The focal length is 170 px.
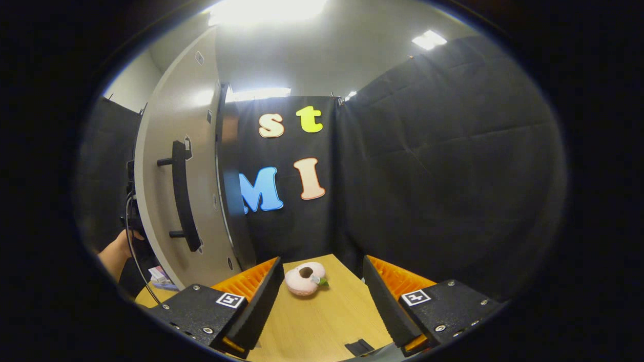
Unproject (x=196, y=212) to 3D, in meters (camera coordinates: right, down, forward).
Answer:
(-0.221, 0.060, 0.219)

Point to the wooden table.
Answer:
(320, 320)

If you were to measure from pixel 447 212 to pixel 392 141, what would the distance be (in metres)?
0.494

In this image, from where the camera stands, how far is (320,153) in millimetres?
1109

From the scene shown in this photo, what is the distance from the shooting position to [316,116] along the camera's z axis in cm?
118.9

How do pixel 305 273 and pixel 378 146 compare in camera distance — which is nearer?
pixel 305 273

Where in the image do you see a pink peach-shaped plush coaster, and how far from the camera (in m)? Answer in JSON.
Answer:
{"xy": [304, 278], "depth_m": 0.540}

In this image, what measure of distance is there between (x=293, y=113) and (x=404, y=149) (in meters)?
0.860

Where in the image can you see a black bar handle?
(181, 197)

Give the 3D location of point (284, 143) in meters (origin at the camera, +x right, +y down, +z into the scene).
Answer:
(-0.257, -0.289, 1.061)

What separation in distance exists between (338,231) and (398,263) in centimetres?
47.2

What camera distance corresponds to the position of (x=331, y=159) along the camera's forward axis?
111.9 cm

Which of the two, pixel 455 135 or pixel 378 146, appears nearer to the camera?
pixel 455 135

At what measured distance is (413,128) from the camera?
0.667m

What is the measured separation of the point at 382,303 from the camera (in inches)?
2.95

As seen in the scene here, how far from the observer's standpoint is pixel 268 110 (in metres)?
1.095

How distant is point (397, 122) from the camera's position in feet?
2.465

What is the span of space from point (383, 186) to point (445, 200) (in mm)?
355

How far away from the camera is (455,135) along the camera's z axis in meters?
0.482

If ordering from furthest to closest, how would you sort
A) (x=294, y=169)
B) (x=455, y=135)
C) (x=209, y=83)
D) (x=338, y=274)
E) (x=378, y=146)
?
(x=294, y=169) > (x=378, y=146) > (x=338, y=274) > (x=455, y=135) > (x=209, y=83)
